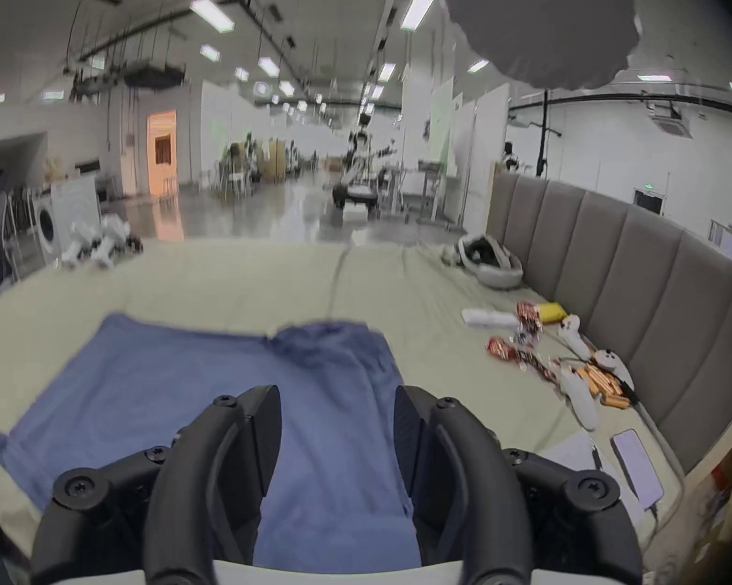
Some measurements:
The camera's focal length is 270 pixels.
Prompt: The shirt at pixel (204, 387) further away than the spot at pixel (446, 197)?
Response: No.

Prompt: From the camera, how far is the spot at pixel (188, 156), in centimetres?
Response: 528.4

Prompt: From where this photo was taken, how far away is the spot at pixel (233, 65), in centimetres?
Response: 477.6

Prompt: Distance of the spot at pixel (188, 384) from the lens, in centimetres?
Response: 34.7

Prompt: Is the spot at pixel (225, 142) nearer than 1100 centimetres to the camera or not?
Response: Yes.

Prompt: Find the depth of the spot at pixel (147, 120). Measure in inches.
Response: 173.3

